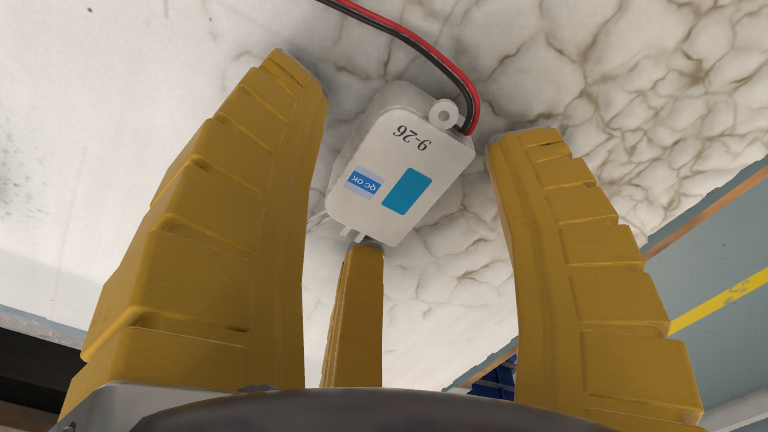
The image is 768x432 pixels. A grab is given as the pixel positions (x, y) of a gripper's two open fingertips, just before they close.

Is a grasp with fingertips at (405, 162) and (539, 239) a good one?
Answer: No

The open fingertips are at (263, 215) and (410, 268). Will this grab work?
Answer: No

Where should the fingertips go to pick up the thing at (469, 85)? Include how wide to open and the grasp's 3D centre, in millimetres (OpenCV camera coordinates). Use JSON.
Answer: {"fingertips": [[323, 110], [472, 173]], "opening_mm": 56, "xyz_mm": [6, -25, 133]}

